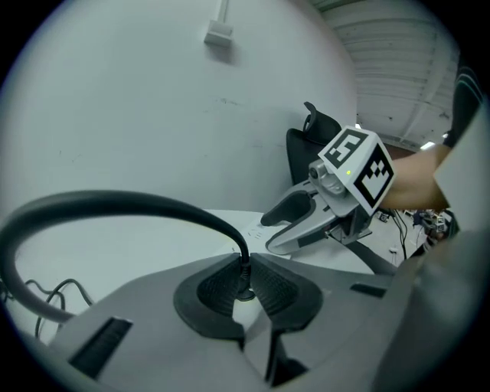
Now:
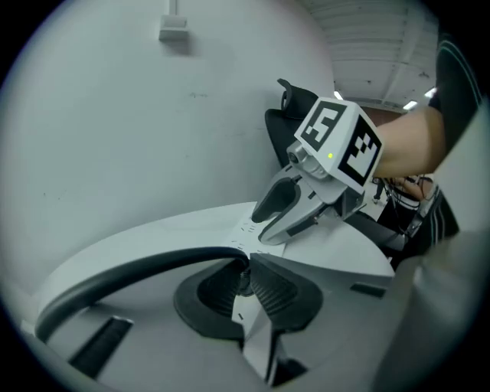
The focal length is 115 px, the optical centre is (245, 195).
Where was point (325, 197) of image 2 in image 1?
[338, 211]
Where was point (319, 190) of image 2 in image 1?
[333, 205]
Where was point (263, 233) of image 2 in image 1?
[272, 240]
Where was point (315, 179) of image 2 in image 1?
[331, 195]
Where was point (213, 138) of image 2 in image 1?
[235, 145]
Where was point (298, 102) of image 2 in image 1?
[319, 127]
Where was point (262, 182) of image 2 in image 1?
[272, 197]
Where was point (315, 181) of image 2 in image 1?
[331, 196]
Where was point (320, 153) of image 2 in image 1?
[339, 170]
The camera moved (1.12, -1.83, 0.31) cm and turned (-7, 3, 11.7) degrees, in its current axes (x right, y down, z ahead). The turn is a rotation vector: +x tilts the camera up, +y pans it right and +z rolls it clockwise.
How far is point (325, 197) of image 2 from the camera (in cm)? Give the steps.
Same point in image 1: (338, 211)
Lens distortion: too large to triangulate
Depth by eye ≈ 10.3 cm
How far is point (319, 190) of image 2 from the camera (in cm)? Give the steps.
Same point in image 1: (333, 205)
Lens distortion: too large to triangulate
Depth by eye ≈ 11.1 cm
